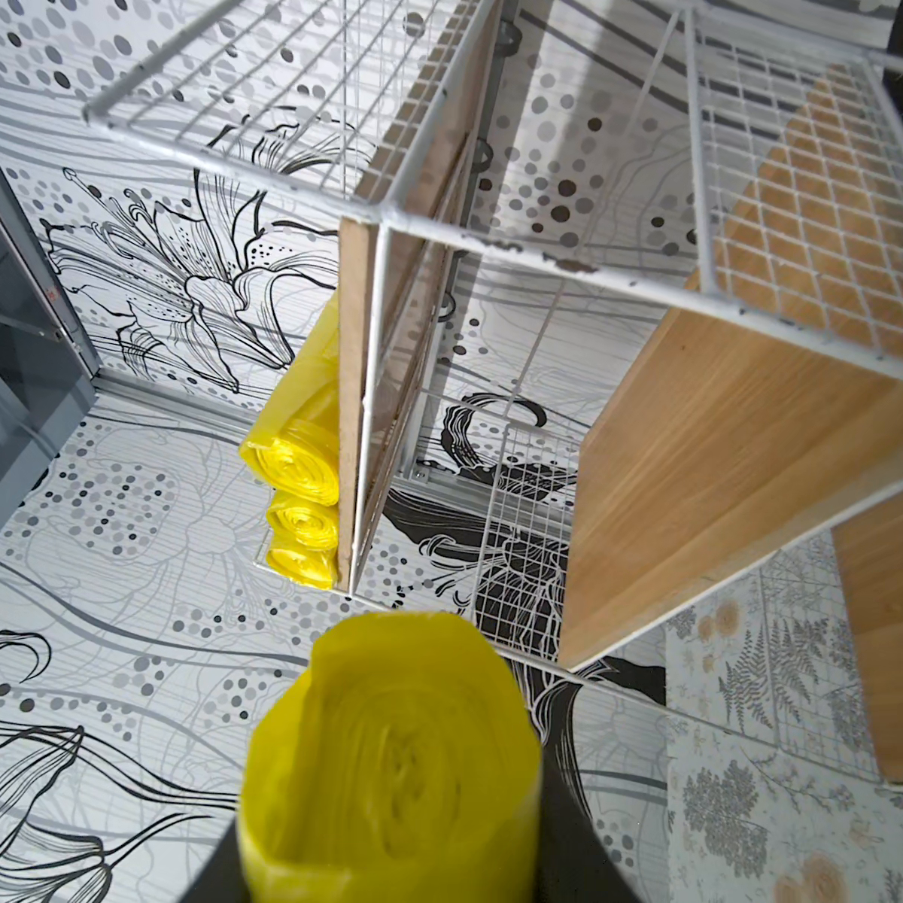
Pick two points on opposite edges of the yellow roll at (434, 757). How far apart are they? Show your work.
Real span ≈ 3.9 cm
Edges: (248, 757), (539, 757)
Span in the image = 539 − 248 = 291 px
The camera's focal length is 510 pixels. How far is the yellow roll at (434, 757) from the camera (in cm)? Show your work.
Distance from the camera = focal length × real span / span in the image = 510 × 3.9 / 291 = 6.8 cm
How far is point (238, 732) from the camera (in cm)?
63.0
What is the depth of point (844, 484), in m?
0.153
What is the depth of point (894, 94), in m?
0.325
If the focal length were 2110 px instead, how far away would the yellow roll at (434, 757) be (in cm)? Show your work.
Distance from the camera = focal length × real span / span in the image = 2110 × 3.9 / 291 = 28.3 cm
